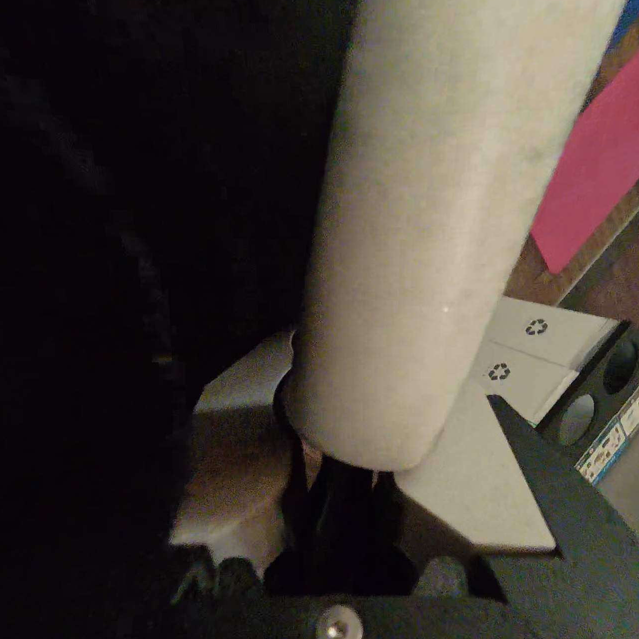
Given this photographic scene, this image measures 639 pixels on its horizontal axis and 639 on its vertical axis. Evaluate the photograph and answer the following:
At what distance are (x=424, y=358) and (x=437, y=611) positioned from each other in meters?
0.03

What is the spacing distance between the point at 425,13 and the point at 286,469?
0.224 feet

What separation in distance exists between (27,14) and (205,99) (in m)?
0.04

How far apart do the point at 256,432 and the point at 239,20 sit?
0.11 metres

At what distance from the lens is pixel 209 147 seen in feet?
0.39

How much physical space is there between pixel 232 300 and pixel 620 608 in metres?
0.12

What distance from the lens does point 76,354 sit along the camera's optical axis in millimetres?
115

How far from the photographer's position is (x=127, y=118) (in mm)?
109

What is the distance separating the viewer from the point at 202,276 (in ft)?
0.42

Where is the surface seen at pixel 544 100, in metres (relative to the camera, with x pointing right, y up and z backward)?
(0.025, 0.024, -0.045)

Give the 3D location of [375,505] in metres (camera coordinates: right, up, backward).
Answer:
(0.012, -0.040, -0.081)

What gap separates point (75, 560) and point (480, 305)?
0.230 ft

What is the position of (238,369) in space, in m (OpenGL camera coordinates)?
(-0.020, -0.013, -0.102)

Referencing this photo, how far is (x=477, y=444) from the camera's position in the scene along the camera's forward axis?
0.252 ft

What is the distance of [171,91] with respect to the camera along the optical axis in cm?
11.2

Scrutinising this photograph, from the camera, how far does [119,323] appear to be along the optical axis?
0.12m

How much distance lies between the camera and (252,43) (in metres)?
0.12

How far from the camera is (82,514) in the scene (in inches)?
2.61
